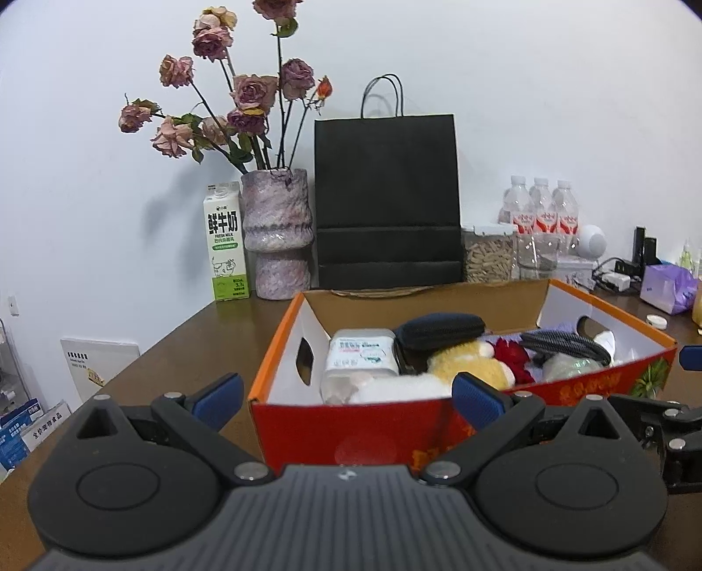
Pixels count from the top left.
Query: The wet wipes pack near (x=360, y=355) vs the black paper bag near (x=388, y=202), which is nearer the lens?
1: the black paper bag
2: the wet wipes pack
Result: 2: the wet wipes pack
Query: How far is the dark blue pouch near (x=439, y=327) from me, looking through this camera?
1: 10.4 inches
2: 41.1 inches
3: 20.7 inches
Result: 1: 10.4 inches
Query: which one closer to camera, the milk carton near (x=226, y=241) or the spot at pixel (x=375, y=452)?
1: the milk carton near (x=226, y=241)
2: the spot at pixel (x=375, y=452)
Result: 2: the spot at pixel (x=375, y=452)
